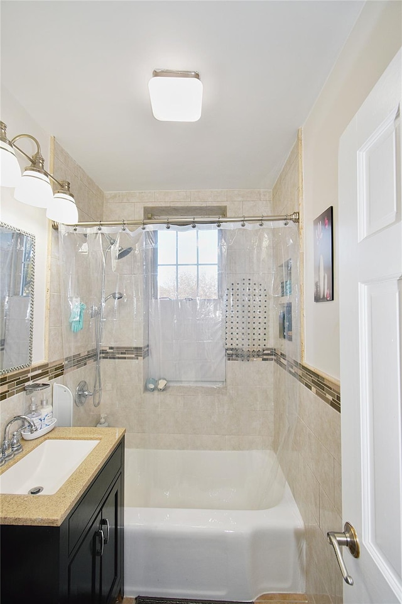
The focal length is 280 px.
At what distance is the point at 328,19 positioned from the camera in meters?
1.06

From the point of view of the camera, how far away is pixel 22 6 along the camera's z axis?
1.01 m

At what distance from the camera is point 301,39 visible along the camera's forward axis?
1142 millimetres

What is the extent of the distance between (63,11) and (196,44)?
498 millimetres

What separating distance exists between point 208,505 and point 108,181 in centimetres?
266

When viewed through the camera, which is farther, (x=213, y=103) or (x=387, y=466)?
(x=213, y=103)

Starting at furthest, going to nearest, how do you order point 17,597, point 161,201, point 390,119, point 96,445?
point 161,201 → point 96,445 → point 17,597 → point 390,119

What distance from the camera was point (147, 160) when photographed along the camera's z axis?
2047mm

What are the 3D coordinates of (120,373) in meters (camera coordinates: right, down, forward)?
(-0.55, 0.49, 1.94)

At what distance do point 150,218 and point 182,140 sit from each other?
0.93 metres

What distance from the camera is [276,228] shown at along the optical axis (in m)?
1.87

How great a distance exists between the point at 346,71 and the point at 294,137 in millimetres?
652

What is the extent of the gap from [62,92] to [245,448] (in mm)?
2618

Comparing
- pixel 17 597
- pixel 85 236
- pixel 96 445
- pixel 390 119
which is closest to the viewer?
pixel 390 119

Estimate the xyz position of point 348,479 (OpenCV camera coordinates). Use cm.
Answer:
(38, 46, 73)

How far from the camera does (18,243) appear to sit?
1.45 m

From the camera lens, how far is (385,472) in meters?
0.57

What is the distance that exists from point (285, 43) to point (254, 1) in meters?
0.24

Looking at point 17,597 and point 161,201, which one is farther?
point 161,201

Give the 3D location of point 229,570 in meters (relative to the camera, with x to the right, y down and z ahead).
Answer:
(0.15, 1.46, 1.52)

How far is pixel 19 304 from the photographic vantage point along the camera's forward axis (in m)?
1.44

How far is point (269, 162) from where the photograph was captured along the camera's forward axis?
207cm

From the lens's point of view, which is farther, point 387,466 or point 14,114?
point 14,114
